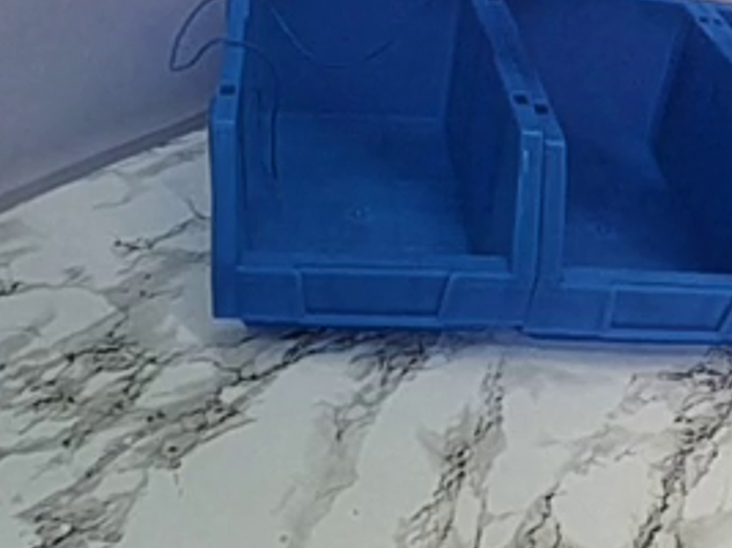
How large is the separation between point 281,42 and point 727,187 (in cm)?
29.4

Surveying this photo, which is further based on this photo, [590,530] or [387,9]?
[387,9]

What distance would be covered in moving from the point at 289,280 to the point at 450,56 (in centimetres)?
24.6

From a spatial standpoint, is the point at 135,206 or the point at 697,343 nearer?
the point at 697,343

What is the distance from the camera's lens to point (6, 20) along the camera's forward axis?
1.632 feet

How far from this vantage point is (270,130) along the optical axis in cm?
59.4

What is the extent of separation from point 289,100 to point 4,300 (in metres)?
0.24

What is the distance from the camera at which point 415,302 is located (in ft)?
1.45

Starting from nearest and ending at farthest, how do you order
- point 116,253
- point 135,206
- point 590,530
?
point 590,530 → point 116,253 → point 135,206

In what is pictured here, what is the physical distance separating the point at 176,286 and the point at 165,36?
0.642 feet

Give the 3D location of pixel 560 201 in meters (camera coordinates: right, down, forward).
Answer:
(0.091, -0.034, 0.428)

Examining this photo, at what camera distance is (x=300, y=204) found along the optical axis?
0.55m

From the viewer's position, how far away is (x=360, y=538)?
15.03 inches

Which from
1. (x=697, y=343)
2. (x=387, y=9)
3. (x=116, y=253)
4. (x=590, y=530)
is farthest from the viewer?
(x=387, y=9)

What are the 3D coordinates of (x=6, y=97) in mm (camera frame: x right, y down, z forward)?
(-216, -110, 526)

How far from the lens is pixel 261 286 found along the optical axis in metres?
0.43

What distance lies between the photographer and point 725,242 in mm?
522

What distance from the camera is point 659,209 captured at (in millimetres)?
582

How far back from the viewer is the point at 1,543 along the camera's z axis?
1.178ft

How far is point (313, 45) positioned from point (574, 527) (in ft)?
1.15

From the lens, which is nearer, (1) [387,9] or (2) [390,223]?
(2) [390,223]

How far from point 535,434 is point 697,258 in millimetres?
186

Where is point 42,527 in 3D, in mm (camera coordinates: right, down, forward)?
(-137, 109, 368)
